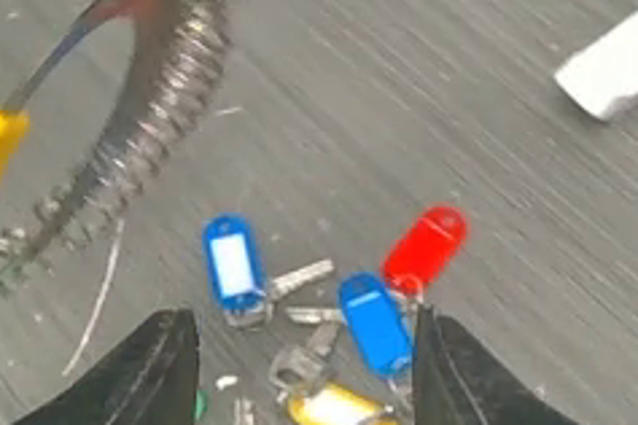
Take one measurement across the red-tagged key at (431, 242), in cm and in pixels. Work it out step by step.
Physical size ~ 4.8 cm
Edges: (393, 288), (459, 210)
Size in pixels = sqrt((459 - 393)**2 + (288 - 210)**2) = 102 px
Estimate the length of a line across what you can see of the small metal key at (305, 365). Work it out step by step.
Physical size ~ 3.1 cm
Edges: (273, 386), (334, 346)
Size in pixels = sqrt((334 - 273)**2 + (386 - 346)**2) = 73 px
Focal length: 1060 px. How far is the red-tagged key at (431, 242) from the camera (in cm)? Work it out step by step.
Depth = focal length * physical size / size in pixels = 1060 * 4.8 / 102 = 49.9 cm
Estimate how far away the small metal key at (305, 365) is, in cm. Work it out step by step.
Depth = focal length * physical size / size in pixels = 1060 * 3.1 / 73 = 45.0 cm
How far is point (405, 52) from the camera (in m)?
0.526
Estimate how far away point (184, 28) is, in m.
0.229
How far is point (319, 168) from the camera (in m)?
0.499
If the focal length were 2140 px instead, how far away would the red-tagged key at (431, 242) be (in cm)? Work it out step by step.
Depth = focal length * physical size / size in pixels = 2140 * 4.8 / 102 = 100.7 cm
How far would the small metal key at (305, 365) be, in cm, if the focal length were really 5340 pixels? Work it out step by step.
Depth = focal length * physical size / size in pixels = 5340 * 3.1 / 73 = 226.8 cm
